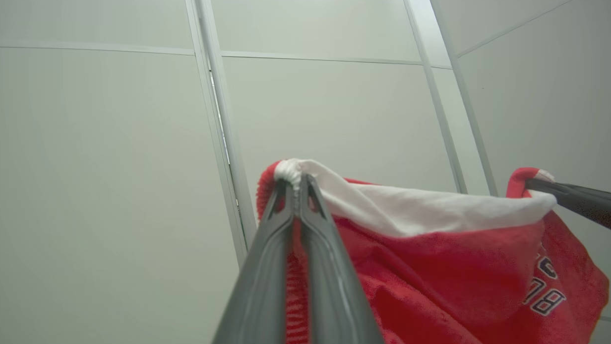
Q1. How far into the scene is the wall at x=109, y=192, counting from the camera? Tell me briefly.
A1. About 21.3 inches from the camera.

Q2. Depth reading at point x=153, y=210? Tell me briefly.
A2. 22.8 inches from the camera.

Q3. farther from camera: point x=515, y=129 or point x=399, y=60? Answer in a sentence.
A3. Point x=399, y=60 is further away.

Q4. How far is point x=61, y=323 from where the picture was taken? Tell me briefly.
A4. 18.0 inches from the camera.

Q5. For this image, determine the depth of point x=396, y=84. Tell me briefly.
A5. Estimated at 42.0 inches.

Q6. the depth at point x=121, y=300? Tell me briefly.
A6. About 20.3 inches from the camera.

